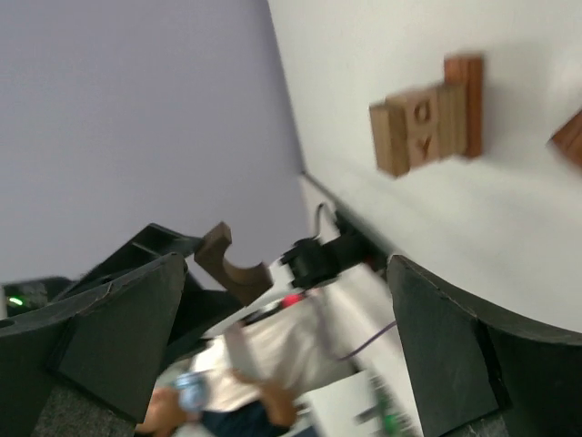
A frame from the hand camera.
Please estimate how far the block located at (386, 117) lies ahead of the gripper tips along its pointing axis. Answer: 156 millimeters
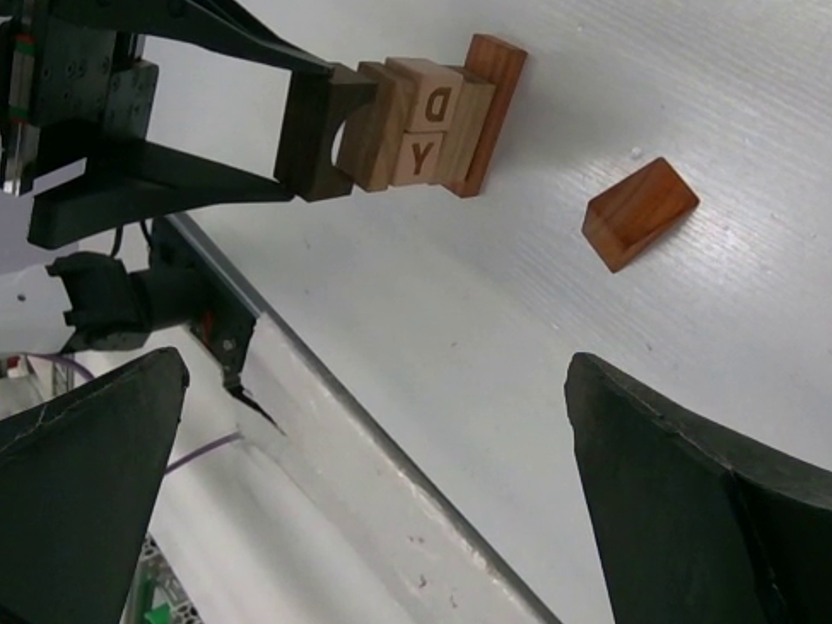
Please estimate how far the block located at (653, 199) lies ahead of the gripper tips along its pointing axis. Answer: 153 millimeters
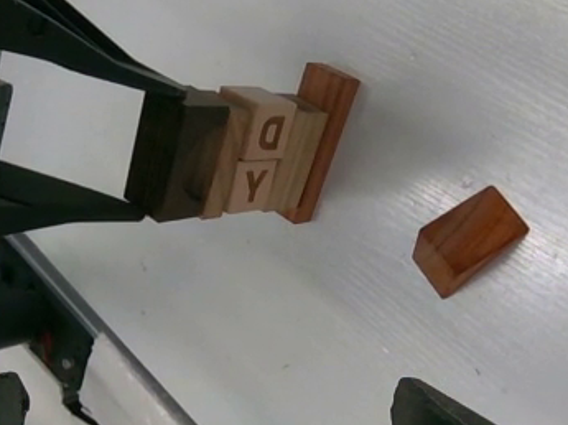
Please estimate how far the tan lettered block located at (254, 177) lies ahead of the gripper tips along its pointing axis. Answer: 195 millimeters
